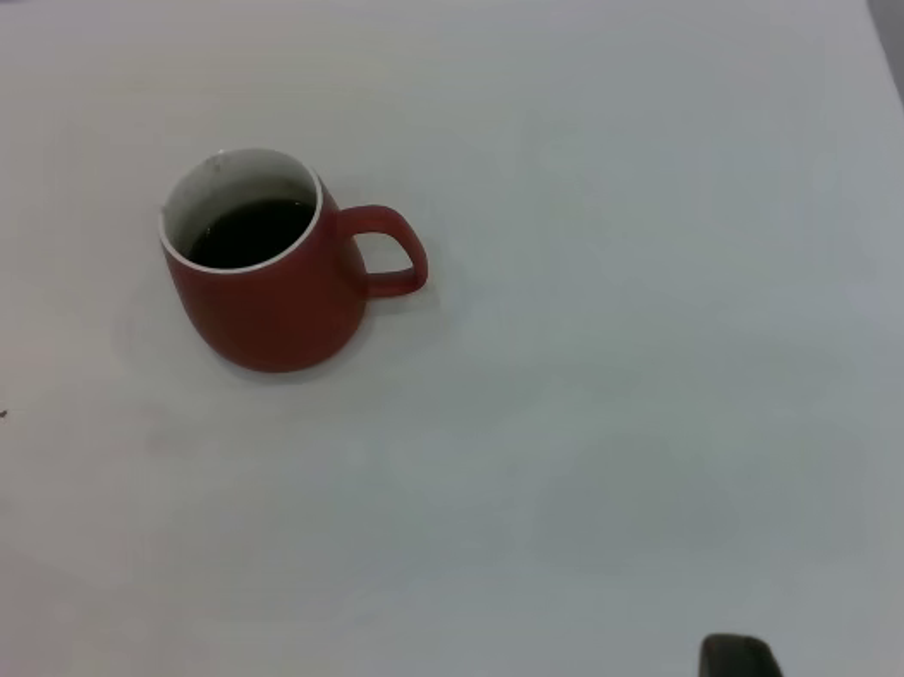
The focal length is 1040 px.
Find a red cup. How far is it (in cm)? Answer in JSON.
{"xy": [284, 313], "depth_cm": 51.4}
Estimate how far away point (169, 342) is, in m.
0.567
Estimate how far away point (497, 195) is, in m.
0.613
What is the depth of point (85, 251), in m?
0.599
